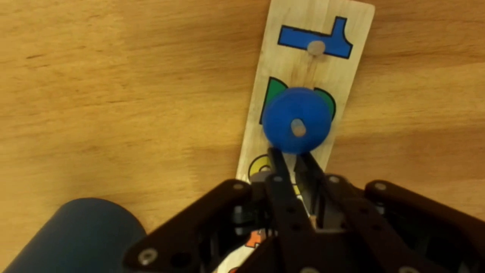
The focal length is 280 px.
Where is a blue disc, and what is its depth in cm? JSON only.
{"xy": [298, 103], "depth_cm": 15.5}
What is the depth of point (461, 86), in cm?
16.9
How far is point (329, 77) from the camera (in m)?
0.166
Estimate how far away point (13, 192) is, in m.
0.213
